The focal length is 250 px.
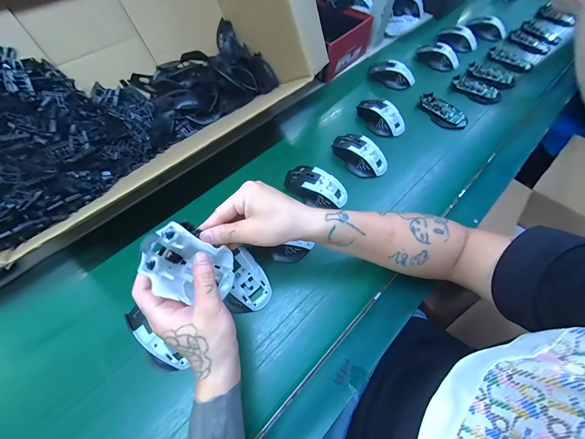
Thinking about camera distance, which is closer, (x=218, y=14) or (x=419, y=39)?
(x=218, y=14)

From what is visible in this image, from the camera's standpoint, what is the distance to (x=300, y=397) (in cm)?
31.6

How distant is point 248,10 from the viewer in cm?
46.0

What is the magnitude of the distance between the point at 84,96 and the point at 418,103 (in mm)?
673

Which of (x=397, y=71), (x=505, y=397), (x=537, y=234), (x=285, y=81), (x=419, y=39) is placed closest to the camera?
(x=505, y=397)

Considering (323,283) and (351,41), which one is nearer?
(323,283)

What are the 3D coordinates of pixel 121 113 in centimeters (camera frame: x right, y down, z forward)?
(-29.8, -18.4, 43.5)

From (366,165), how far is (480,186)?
0.323 metres

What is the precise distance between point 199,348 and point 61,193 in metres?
0.271

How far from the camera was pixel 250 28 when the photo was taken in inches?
18.95

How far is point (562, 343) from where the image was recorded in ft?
0.640

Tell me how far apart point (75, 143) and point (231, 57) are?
0.321 m

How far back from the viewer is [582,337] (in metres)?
0.184

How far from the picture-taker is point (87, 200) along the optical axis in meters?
0.332

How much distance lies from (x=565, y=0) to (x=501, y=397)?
32.34 inches

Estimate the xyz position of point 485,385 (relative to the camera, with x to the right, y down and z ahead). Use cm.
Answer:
(17.7, 15.2, 22.6)

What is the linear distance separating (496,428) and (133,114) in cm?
63.2

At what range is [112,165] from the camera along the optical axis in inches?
15.60

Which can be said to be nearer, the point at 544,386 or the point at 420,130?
the point at 544,386

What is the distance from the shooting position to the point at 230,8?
1.600 feet

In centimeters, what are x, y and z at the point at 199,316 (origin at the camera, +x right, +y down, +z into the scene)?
(-8.9, 9.3, 23.8)

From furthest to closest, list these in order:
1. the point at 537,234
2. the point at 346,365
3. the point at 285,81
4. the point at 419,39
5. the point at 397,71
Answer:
the point at 419,39 → the point at 397,71 → the point at 285,81 → the point at 346,365 → the point at 537,234

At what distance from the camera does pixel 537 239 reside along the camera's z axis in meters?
0.244
